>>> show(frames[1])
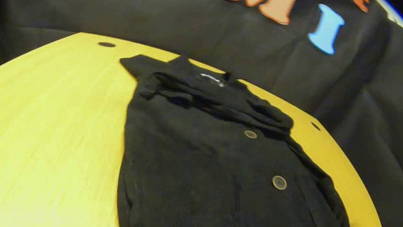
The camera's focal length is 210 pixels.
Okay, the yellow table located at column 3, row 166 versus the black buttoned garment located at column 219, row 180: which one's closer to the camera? The yellow table.
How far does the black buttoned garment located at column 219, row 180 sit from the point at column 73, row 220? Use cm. Around 15.4 centimeters.
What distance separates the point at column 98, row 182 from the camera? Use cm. Around 14.9 centimeters.
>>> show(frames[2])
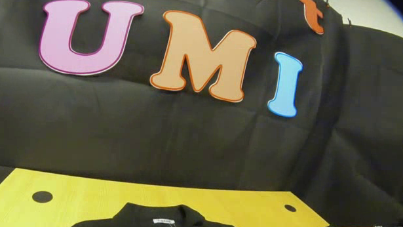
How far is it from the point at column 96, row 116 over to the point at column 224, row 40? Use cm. Around 48.9 centimeters.
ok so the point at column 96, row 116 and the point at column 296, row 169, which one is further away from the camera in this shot The point at column 296, row 169.
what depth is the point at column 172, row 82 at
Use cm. Around 61.7 centimeters.
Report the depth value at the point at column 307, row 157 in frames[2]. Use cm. Around 84.9 centimeters.
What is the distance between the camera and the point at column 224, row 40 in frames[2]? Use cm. Around 65.5 centimeters.
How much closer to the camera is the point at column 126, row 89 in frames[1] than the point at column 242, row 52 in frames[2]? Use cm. 35.6 centimeters.
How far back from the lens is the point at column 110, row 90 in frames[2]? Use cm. Around 55.9 centimeters.
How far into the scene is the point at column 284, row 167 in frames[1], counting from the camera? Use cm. Around 31.2 centimeters.
